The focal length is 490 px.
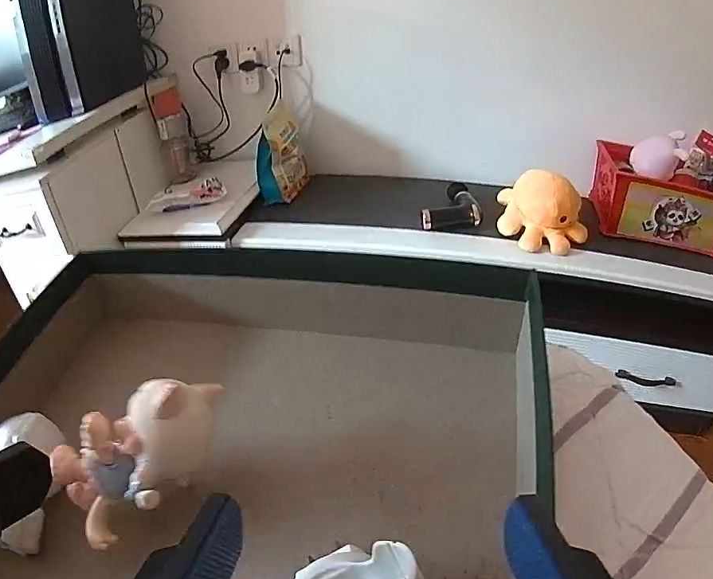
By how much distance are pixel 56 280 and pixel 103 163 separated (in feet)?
2.904

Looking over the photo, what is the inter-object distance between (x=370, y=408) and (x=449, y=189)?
978mm

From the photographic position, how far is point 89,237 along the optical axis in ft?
3.256

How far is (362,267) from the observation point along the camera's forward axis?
0.254m

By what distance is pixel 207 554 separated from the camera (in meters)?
0.081

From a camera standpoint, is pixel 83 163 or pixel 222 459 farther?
pixel 83 163

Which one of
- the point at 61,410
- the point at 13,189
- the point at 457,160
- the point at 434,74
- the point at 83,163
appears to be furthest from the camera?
the point at 457,160

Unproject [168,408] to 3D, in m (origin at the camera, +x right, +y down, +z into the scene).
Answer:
(-0.075, 0.045, 0.181)

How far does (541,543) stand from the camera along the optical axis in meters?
0.085

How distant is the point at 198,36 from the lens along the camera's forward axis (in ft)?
3.729

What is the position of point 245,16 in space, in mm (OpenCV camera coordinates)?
(-277, -706, 1090)

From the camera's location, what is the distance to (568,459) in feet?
0.668

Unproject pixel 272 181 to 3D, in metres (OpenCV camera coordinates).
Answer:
(-0.197, -0.259, 1.131)

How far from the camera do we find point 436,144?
1192 millimetres

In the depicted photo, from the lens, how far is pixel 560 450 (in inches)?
8.20

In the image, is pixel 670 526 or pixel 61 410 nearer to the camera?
pixel 670 526

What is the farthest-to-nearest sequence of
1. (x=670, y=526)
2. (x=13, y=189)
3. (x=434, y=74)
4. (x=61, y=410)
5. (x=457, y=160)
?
(x=457, y=160)
(x=434, y=74)
(x=13, y=189)
(x=61, y=410)
(x=670, y=526)

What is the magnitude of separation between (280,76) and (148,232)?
0.508 meters

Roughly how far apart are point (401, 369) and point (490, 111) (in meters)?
1.022

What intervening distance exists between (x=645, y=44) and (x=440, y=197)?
643 mm

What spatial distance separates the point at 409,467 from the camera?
0.207 m

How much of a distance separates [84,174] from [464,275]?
3.262 feet

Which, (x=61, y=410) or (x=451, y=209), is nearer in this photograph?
(x=61, y=410)
